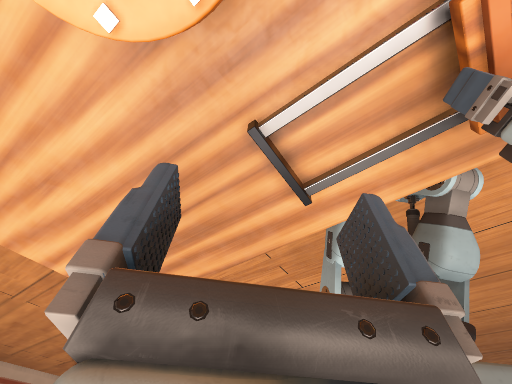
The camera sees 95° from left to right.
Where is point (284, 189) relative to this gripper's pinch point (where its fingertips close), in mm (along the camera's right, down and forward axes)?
(51, -13, 338)

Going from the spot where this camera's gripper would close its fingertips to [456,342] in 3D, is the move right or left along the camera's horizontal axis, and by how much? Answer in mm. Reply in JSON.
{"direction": "right", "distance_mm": 47}

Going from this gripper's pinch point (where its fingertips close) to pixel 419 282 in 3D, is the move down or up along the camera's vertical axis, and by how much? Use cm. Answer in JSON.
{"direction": "down", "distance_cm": 2.4}

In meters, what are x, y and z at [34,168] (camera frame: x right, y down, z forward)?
(-0.433, -0.046, 0.458)

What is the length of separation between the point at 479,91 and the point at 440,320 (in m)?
0.28

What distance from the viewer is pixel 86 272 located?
0.07 metres

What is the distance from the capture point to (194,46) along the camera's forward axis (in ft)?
1.05

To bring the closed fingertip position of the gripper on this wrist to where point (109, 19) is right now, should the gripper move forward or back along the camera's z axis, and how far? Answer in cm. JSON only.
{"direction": "forward", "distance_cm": 8.1}

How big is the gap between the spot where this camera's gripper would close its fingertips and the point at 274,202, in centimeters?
36.2

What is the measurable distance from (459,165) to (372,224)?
1.463ft

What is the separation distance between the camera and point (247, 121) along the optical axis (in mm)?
384

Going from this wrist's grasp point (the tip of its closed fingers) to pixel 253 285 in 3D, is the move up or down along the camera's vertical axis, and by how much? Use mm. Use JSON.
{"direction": "down", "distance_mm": 18}

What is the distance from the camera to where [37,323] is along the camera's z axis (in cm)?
285.9

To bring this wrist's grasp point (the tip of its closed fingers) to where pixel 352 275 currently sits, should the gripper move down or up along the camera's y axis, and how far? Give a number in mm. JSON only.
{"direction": "down", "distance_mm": 35}

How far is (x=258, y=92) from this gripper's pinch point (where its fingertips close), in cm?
27.4

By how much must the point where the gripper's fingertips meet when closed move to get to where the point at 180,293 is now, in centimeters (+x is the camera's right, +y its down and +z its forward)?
(-2.5, 1.8, -7.1)

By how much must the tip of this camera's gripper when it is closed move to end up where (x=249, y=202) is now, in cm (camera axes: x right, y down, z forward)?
(-1.9, 1.5, 36.3)

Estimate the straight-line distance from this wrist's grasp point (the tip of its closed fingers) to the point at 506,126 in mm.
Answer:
257

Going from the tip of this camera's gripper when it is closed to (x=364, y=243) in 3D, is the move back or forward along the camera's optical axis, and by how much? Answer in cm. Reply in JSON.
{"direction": "back", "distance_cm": 1.8}

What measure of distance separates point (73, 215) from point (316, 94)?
57.8 cm
